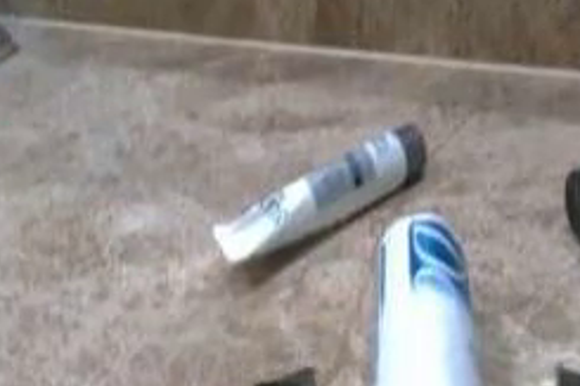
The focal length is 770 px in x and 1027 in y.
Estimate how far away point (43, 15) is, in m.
0.717
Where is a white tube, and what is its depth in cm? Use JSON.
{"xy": [384, 164], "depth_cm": 39.7}
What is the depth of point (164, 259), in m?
0.390
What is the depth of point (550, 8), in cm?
47.1
